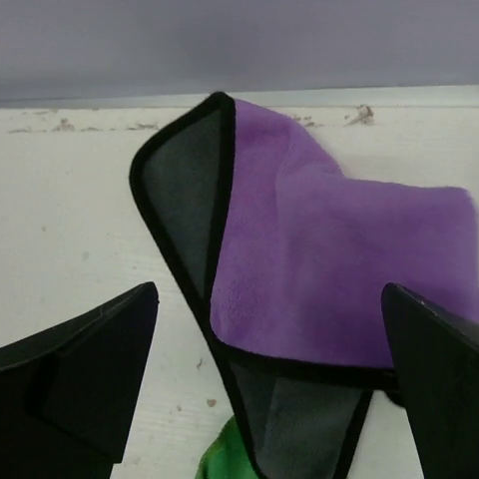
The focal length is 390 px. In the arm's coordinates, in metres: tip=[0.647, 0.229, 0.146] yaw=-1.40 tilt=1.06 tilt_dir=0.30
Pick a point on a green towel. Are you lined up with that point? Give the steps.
Green towel: at (226, 461)
Where the gripper would land if lowered straight down: (297, 299)
Offset right in the image: about -0.048 m
Offset up in the image: about -0.096 m
Image right, in the arm's axes = (cos(yaw), sin(yaw)) = (cos(-1.40), sin(-1.40)) = (0.170, -0.985)
Image up, in the arm's axes = (-sin(yaw), cos(yaw)) = (0.985, 0.170)
Move = offset right * image right + offset up * image up = -0.048 * (0.170, -0.985) + (-0.096) * (0.985, 0.170) = (-0.103, 0.031) m
Target = tip + move = (0.647, 0.229) + (-0.103, 0.031) = (0.544, 0.260) m
Distance to move = sqrt((-0.103)^2 + 0.031^2) = 0.108 m
Lined up (within 0.02 m)? 0.108 >= 0.02, so no
